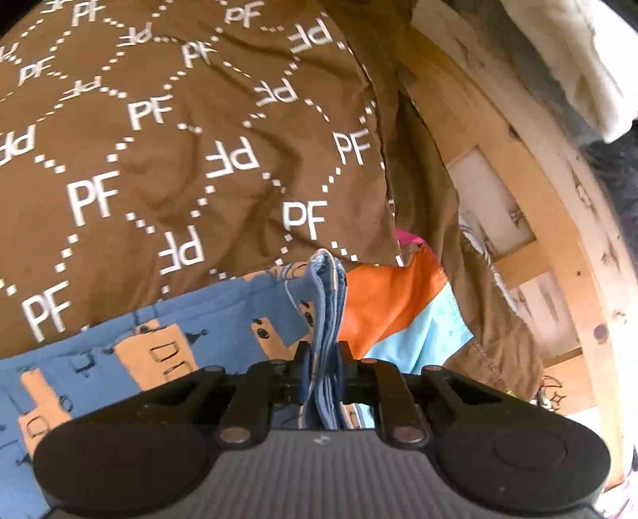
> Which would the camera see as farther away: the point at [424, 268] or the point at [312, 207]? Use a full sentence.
Ranking the point at [424, 268] and the point at [312, 207] by depth, the farther comes out as the point at [424, 268].
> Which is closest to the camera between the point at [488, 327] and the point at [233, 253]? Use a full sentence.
Measured from the camera, the closer of the point at [488, 327] and the point at [233, 253] is the point at [233, 253].
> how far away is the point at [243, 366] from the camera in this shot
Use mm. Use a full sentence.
The camera sees the point at [243, 366] at a depth of 170 mm.
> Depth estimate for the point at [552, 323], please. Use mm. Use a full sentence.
Seen from the camera, the point at [552, 323] lies at a depth of 333 mm.
